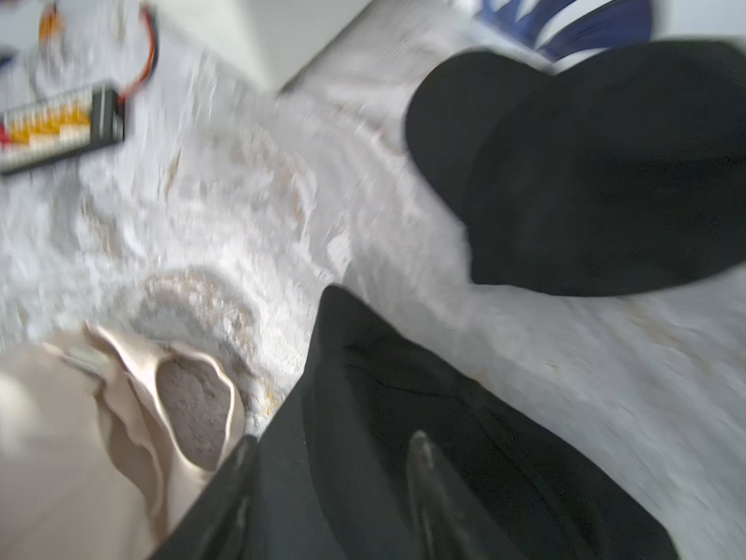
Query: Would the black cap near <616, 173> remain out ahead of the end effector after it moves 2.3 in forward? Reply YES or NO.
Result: YES.
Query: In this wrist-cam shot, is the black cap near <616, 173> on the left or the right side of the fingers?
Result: right
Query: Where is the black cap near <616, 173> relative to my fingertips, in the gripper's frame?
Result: Right by 5.8 in, up by 2.3 in, forward by 4.3 in.
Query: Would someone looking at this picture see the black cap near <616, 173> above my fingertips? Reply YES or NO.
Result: YES.
